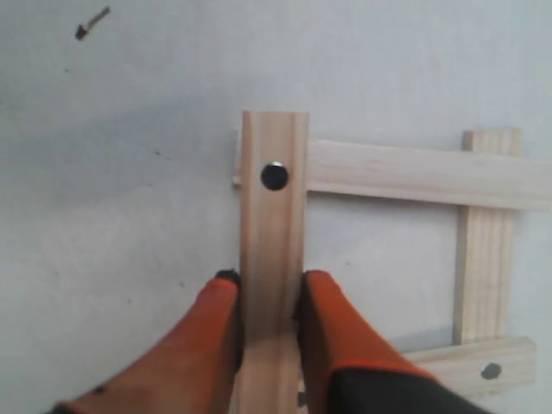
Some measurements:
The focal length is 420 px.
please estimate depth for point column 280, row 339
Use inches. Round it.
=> Looks like 4 in.
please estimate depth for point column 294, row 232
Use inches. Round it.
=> Looks like 4 in.
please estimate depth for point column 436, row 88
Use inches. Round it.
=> Looks like 6 in.
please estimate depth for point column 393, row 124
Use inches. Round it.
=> Looks like 6 in.
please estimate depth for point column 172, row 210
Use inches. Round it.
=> Looks like 6 in.
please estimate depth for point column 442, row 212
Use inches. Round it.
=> Looks like 6 in.
